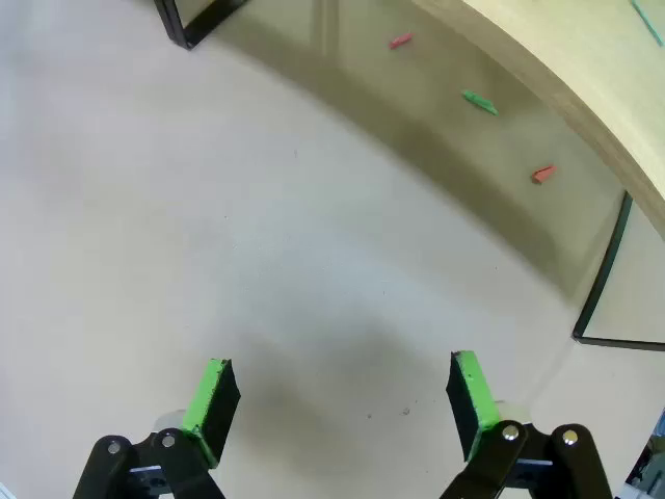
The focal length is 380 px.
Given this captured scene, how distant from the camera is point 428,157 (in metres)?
0.264

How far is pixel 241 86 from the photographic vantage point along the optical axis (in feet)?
0.830

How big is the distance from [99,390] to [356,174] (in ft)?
0.793

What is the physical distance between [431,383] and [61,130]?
0.345 m

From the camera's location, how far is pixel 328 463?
0.772ft

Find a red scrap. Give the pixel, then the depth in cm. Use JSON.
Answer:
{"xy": [400, 43], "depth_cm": 27.2}

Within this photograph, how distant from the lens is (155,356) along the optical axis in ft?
0.752

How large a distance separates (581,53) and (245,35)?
0.803 ft

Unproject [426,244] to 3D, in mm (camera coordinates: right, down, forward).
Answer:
(65, -9, 257)

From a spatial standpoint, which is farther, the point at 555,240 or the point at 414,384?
the point at 555,240

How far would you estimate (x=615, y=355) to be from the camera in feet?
0.883

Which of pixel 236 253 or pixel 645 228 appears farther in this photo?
pixel 645 228

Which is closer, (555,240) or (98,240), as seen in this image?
(98,240)

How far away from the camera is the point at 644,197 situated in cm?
11.2

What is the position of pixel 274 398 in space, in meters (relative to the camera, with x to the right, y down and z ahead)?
(-0.039, 0.094, 0.236)

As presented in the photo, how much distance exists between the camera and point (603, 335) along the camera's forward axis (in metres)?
0.268

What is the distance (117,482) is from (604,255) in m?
0.367

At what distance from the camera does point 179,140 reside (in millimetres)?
244
